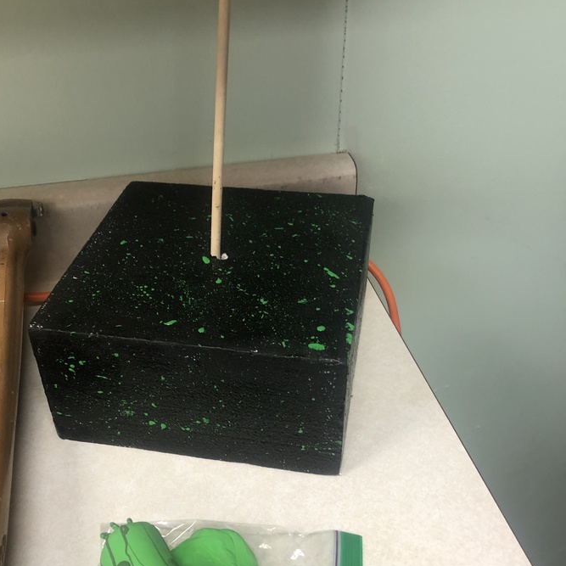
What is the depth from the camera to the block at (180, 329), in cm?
52.9
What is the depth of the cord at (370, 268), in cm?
67.4
